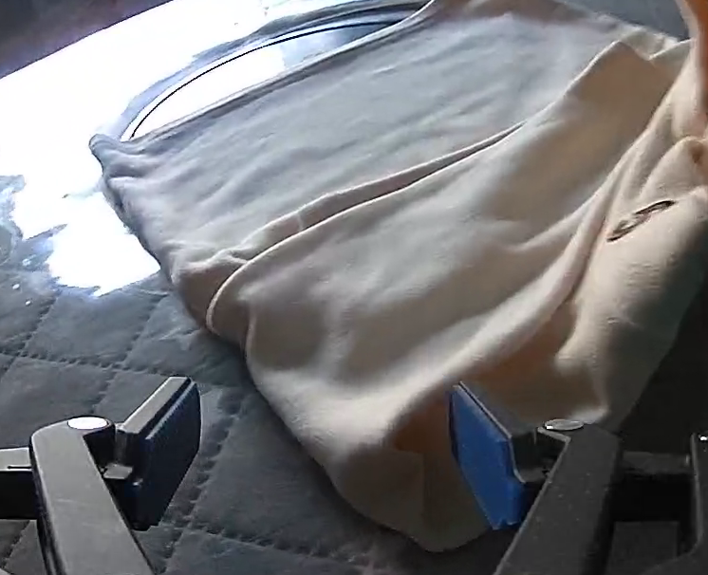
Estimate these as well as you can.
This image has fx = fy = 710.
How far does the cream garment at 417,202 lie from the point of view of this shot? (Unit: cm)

25.0 centimeters

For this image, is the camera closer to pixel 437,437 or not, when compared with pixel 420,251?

yes

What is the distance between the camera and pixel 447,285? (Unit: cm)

21.5 centimeters

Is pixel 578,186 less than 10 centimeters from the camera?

no

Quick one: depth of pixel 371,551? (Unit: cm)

17.0 centimeters

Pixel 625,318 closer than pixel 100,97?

yes

